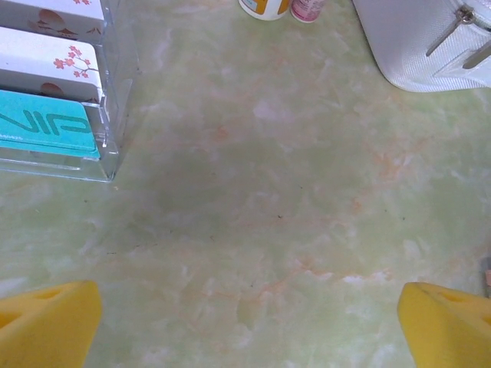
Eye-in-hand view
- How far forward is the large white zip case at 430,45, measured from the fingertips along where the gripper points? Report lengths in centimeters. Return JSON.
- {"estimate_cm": 19.2}
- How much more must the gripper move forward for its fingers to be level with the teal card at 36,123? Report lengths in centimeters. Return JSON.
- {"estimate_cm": 10.5}
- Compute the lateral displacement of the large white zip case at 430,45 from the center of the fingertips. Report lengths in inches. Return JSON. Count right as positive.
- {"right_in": 5.5}
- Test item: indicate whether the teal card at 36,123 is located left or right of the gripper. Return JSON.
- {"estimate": "left"}
